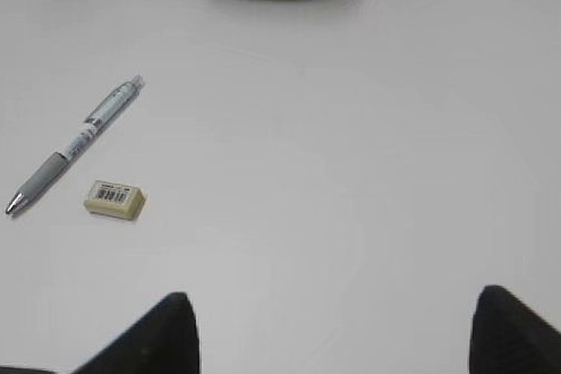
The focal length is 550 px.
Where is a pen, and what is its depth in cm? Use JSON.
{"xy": [77, 146], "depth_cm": 41.1}
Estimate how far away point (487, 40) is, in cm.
48.8
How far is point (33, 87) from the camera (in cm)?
45.0
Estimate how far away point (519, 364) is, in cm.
9.6
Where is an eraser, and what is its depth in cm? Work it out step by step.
Position in the image: (113, 198)
Edges: (111, 216), (118, 184)
Apparent span = √((118 − 111)² + (216 − 184)²) = 33 px
Physical span ≈ 2.3 cm
Distance from the camera = focal length × physical span / apparent span = 550 × 2.3 / 33 = 38.3 cm
